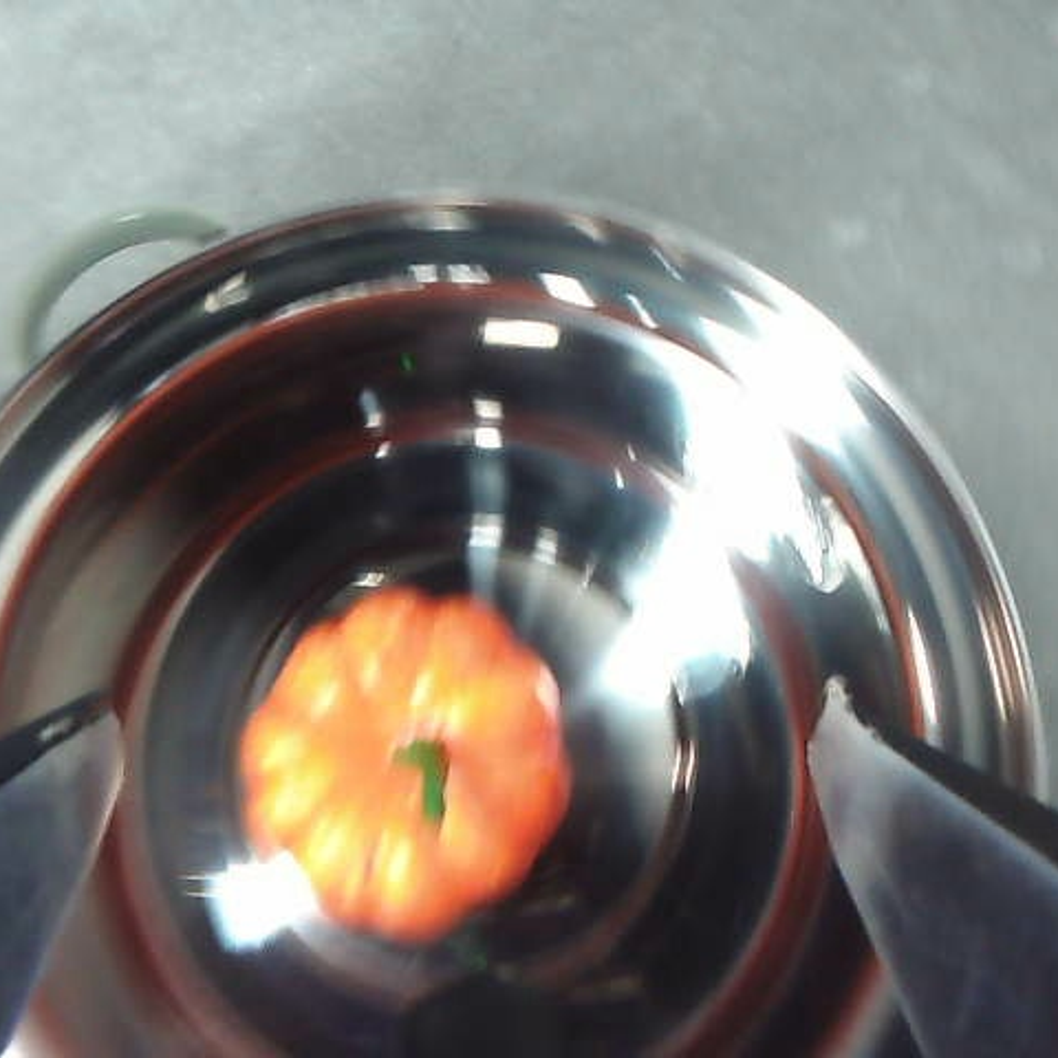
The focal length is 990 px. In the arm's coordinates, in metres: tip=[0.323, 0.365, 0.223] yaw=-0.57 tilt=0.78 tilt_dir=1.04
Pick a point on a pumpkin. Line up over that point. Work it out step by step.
Pumpkin: pixel (404, 759)
Where the gripper would land: (482, 811)
Offset right in the picture ≈ -0.018 m
Offset up in the picture ≈ 0.011 m
Picture right, in the arm's axes = (cos(yaw), sin(yaw)) = (cos(-0.57), sin(-0.57)) = (0.842, -0.540)
Picture up, in the arm's axes = (-sin(yaw), cos(yaw)) = (0.540, 0.842)
Move = offset right · picture right + offset up · picture up = -0.018 · (0.842, -0.540) + 0.011 · (0.540, 0.842) = (-0.009, 0.019) m
Target = tip + move = (0.323, 0.365) + (-0.009, 0.019) = (0.314, 0.384) m
Length of the move = √((-0.009)² + 0.019²) = 0.021 m
Lined up to begin with (within 0.02 m)? 0.021 ≥ 0.02, so no
